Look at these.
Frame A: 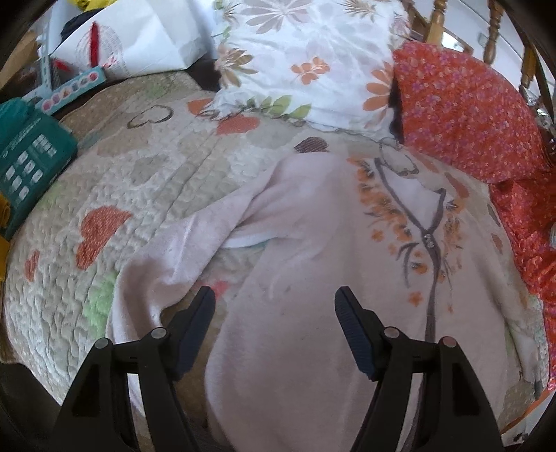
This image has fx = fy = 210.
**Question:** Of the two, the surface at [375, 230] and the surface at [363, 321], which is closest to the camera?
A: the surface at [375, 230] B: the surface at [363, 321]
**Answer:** B

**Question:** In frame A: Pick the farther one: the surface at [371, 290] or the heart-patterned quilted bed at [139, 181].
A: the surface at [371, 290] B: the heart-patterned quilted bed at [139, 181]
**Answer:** B

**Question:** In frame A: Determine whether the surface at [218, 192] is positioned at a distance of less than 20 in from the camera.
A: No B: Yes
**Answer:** B

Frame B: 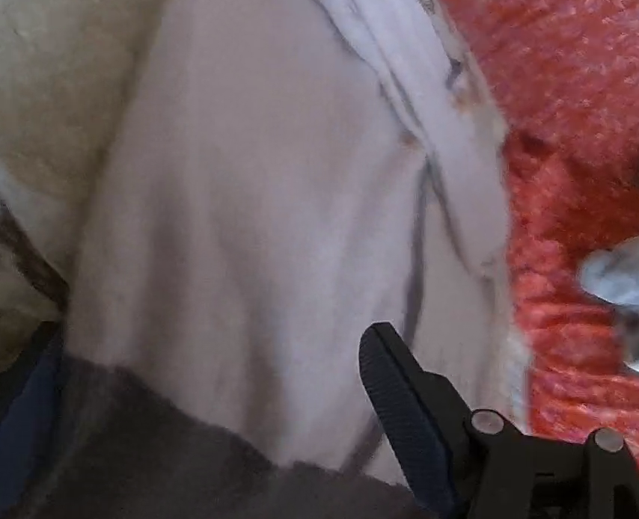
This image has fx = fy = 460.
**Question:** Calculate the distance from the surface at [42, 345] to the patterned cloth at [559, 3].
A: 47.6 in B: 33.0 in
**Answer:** B

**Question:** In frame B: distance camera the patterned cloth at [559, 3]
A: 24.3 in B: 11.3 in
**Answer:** A

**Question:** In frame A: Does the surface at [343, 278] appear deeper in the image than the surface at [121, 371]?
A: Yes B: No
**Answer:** A

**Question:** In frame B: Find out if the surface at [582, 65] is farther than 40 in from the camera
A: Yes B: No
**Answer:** B

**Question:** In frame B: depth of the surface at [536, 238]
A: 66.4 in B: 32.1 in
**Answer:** B

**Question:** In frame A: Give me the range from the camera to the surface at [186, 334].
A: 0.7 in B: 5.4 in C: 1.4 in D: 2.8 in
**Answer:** D

